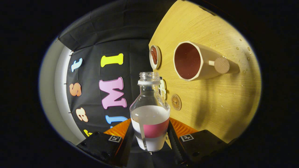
further back: the small round coaster at pixel (176, 102) or the small dish at pixel (154, 57) = The small dish.
distance camera to pixel (138, 54) = 840 mm.
sensor-to-pixel (98, 118) distance = 667 mm.
the table at pixel (210, 105) → the small dish at pixel (154, 57) length = 532 mm.
camera depth of pixel (103, 127) = 664 mm.
sensor-to-table at pixel (210, 105) distance = 178 mm.
the bottle at pixel (150, 116) camera depth = 93 mm.
pixel (151, 116)/pixel (98, 126) closer to camera = Pixel (151, 116).
